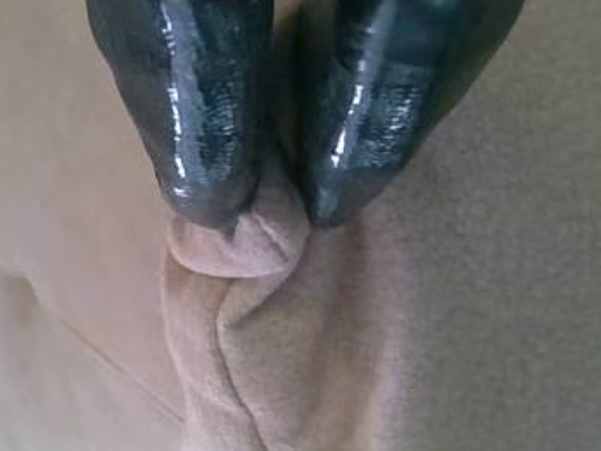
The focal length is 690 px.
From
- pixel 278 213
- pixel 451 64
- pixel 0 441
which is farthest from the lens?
pixel 0 441

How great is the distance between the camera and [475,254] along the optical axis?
0.11m

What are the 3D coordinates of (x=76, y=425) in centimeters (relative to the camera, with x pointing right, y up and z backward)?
(-19.7, -17.7, -58.0)

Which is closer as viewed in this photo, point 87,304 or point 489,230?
point 489,230

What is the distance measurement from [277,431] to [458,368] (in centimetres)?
3.3

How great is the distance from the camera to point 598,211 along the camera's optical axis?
11.7 centimetres

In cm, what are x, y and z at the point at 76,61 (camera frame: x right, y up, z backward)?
(-13.9, 10.3, -42.4)

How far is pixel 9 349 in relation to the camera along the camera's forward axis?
0.67m

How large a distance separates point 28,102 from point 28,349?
25.9 cm

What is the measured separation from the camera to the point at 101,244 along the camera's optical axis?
0.45 m

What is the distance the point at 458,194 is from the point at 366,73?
0.05 metres

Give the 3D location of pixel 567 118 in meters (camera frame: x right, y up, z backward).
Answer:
(0.041, 0.016, -0.115)

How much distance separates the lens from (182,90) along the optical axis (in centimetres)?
6.4

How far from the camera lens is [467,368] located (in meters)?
0.12

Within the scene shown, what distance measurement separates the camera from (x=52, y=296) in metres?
0.54

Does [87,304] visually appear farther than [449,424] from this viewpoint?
Yes

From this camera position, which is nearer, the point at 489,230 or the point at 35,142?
the point at 489,230

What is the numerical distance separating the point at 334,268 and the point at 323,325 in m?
0.01

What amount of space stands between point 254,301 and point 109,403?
0.45m

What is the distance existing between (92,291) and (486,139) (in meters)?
0.42

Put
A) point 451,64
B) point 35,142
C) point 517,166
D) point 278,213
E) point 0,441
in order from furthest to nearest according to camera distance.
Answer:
point 0,441 > point 35,142 > point 517,166 > point 278,213 > point 451,64

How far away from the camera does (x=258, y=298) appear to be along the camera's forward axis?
106mm

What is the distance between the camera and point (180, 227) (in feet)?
0.32
